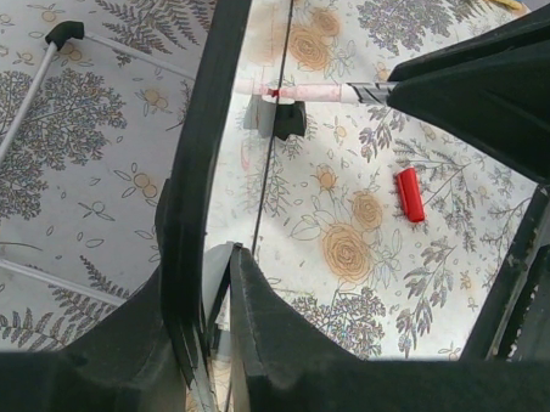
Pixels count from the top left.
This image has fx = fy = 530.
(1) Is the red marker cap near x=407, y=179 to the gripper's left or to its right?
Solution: Right.
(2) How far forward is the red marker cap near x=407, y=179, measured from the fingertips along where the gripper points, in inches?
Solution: 7.0in or so.
